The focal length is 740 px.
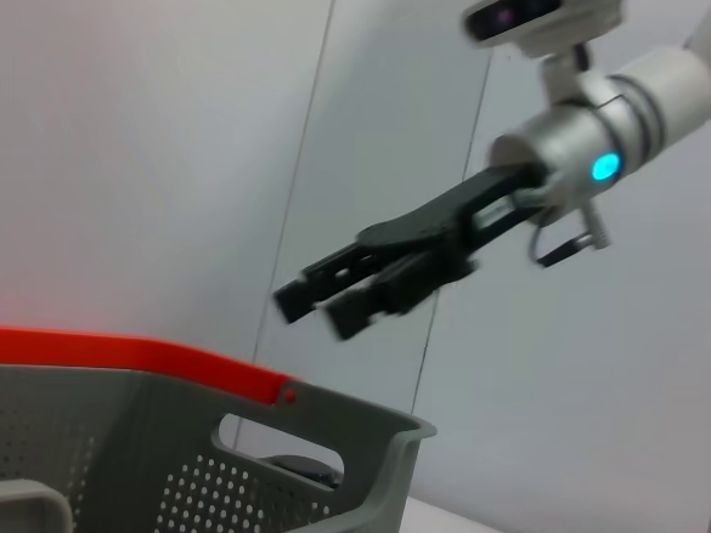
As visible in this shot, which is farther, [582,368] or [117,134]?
[582,368]

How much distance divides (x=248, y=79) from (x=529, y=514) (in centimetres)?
64.2

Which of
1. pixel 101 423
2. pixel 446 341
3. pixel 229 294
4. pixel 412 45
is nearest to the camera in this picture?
pixel 101 423

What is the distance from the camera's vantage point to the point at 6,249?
0.470 m

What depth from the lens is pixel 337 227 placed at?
30.48 inches

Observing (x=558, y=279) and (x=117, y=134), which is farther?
(x=558, y=279)

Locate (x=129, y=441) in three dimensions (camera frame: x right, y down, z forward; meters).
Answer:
(-0.163, 0.126, 0.533)

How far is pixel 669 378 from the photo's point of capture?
0.874 metres

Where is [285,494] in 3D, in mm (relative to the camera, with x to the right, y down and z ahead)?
(-47, 154, 498)

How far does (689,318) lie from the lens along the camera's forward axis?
86.8cm

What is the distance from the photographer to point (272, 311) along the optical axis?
710 millimetres

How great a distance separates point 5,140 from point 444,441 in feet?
2.318

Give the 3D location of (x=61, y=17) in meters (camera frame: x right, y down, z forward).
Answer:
(-0.185, -0.157, 0.470)

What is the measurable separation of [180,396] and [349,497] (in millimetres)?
153

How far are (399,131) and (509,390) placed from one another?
1.206 feet

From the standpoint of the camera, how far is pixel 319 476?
54.0cm

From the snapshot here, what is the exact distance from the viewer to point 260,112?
0.641 metres

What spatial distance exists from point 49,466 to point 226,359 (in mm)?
135

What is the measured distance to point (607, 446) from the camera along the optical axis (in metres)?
0.899

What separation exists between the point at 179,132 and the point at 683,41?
0.635m

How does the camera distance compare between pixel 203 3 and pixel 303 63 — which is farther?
pixel 303 63

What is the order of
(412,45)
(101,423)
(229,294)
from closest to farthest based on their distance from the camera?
(101,423) < (229,294) < (412,45)

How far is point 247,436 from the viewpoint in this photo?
2.354ft
